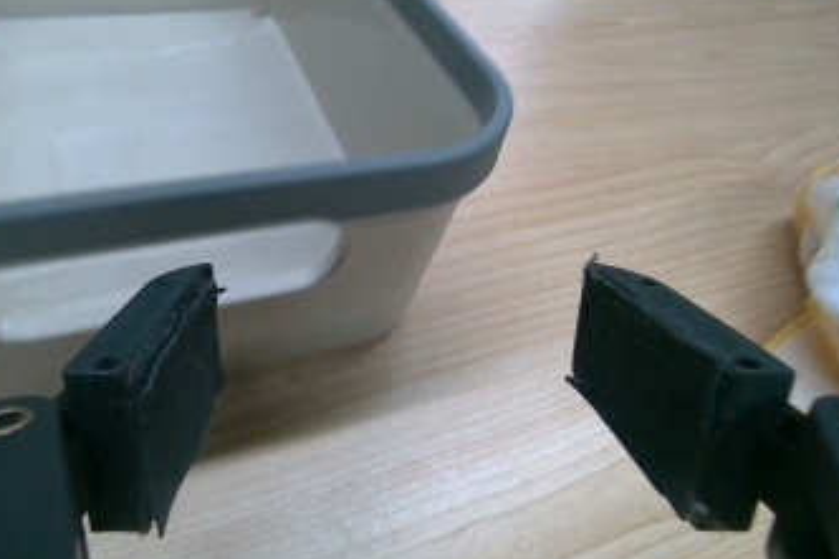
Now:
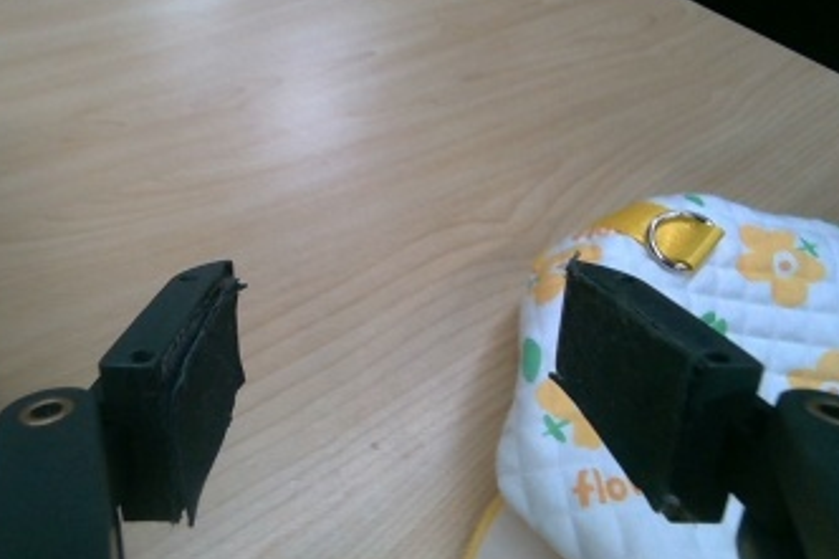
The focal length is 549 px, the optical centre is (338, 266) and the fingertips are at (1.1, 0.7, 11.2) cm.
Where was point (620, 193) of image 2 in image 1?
out of view
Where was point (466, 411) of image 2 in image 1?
[740, 283]
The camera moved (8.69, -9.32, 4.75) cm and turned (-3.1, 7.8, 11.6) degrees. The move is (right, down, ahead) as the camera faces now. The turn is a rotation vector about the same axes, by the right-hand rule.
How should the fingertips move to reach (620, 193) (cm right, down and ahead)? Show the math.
In image 1: out of view, so can't triangulate
Depth by eye ≈ 29.8 cm
Right of the camera = (x - centre x) × depth / focal length = (620 - 338) × 29.8 / 549 = 15.3 cm
Down from the camera = (y - centre y) × depth / focal length = (193 - 266) × 29.8 / 549 = -4.0 cm
Offset = (right, down, depth) - fingertips = (15.3, -4.0, 29.8) - (1.1, 0.7, 11.2) = (14.2, -4.7, 18.6) cm
Would the fingertips close on that exact spot? no
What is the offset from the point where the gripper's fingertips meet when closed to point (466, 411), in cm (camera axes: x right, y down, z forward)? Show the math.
In image 1: (740, 283)
Lens distortion: small
Without the rotation = (740, 283) rotated by (3.1, -7.8, -11.6) degrees = (629, 186)
Parallax in y = 186 - 411 = -225 px
Pixels from centre = 186 - 266 = -80 px
Depth = (focal length × move down - pixels from centre × move ahead) / parallax = (549 × (-9.32) - (-80) × 4.75) / (-225) = (-5116.68 - (-380)) / (-225) = -4736.68 / (-225) = 21.1 cm
Right of the camera = (x - centre x) × depth / focal length = (466 - 338) × 21.1 / 549 = 4.9 cm
Down from the camera = (y - centre y) × depth / focal length = (411 - 266) × 21.1 / 549 = 5.6 cm
Offset = (right, down, depth) - fingertips = (4.9, 5.6, 21.1) - (1.1, 0.7, 11.2) = (3.8, 4.9, 9.9) cm
Would the fingertips close on that exact spot? no
